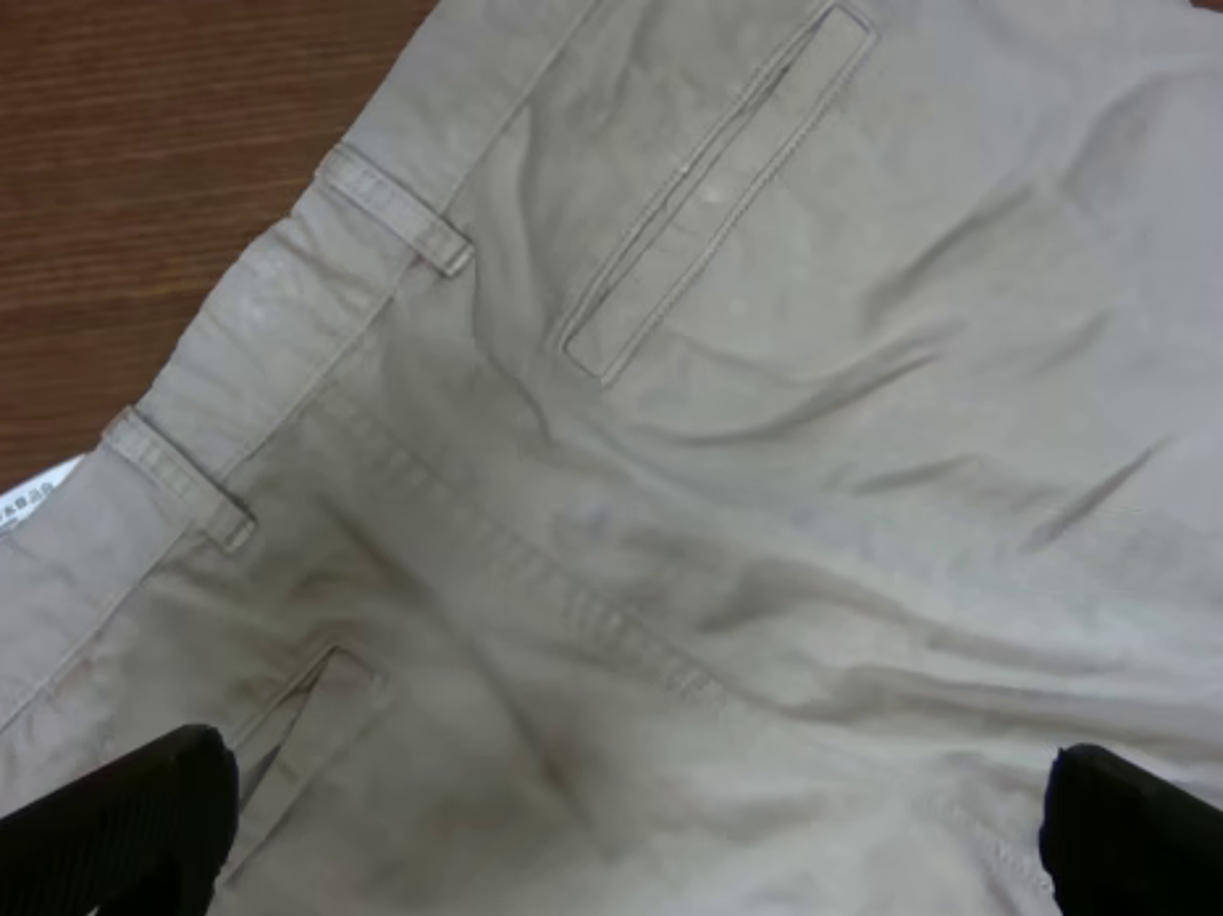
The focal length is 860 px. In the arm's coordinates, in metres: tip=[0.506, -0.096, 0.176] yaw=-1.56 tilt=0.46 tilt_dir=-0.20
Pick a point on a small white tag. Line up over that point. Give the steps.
Small white tag: at (30, 499)
Going straight down, the gripper lands at: (583, 568)
Error right in the image ~ -0.172 m
Error up in the image ~ 0.024 m
Image right, in the arm's axes = (cos(yaw), sin(yaw)) = (cos(-1.56), sin(-1.56)) = (0.011, -1.000)
Image up, in the arm's axes = (-sin(yaw), cos(yaw)) = (1.000, 0.011)
Move = error right * image right + error up * image up = -0.172 * (0.011, -1.000) + 0.024 * (1.000, 0.011) = (0.022, 0.172) m
New position = tip + move = (0.506, -0.096) + (0.022, 0.172) = (0.528, 0.076) m
Length of the move = sqrt(0.022**2 + 0.172**2) = 0.173 m
Lined up before the move (within 0.02 m)? 0.173 >= 0.02, so no
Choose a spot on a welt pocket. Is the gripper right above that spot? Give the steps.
Welt pocket: at (707, 195)
Going straight down, the gripper lands at: (583, 568)
Error right in the image ~ 0.040 m
Error up in the image ~ 0.128 m
Image right, in the arm's axes = (cos(yaw), sin(yaw)) = (cos(-1.56), sin(-1.56)) = (0.011, -1.000)
Image up, in the arm's axes = (-sin(yaw), cos(yaw)) = (1.000, 0.011)
Move = error right * image right + error up * image up = 0.040 * (0.011, -1.000) + 0.128 * (1.000, 0.011) = (0.128, -0.039) m
New position = tip + move = (0.506, -0.096) + (0.128, -0.039) = (0.634, -0.135) m
Length of the move = sqrt(0.128**2 + (-0.039)**2) = 0.134 m
Lined up (within 0.02 m)? 0.134 >= 0.02, so no
